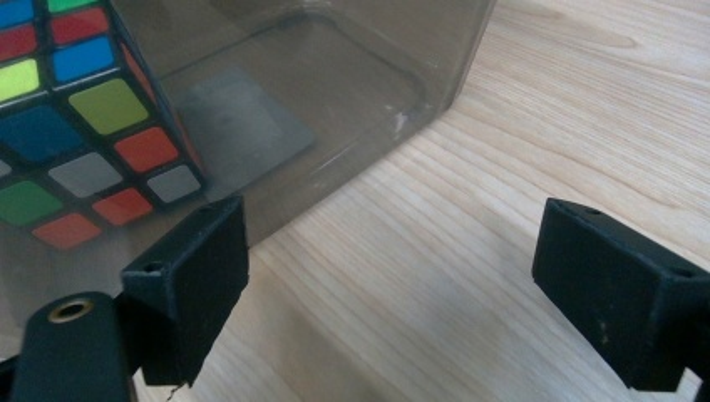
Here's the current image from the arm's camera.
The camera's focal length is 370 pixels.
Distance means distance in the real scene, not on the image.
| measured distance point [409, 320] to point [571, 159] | 9.7cm. |
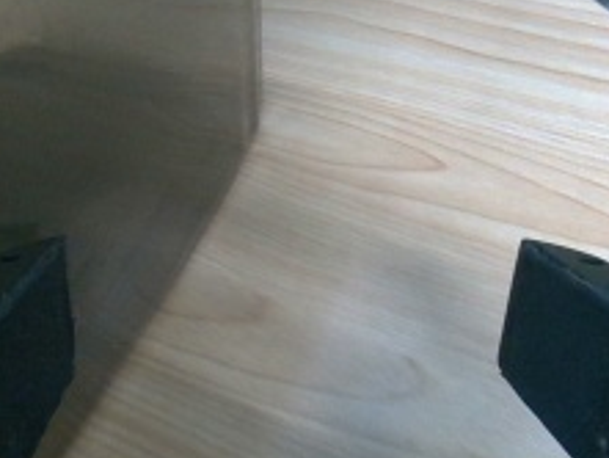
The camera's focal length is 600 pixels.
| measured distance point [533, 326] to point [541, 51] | 13.4cm. |
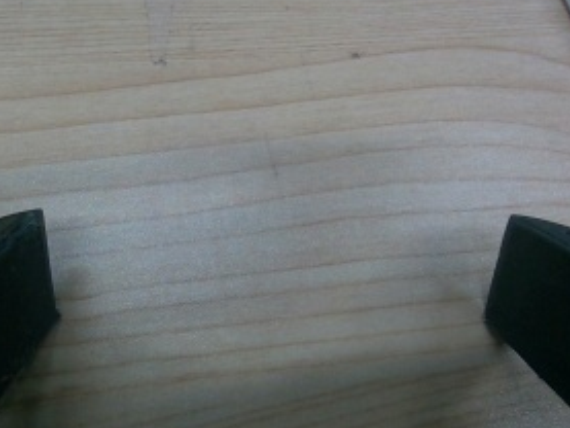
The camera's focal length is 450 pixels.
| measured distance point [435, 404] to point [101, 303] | 7.1cm. |
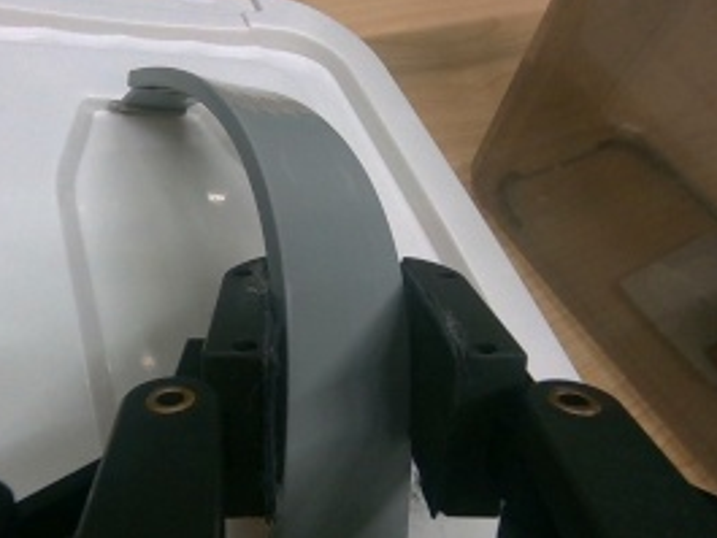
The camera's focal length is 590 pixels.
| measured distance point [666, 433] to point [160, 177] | 19.1cm. |
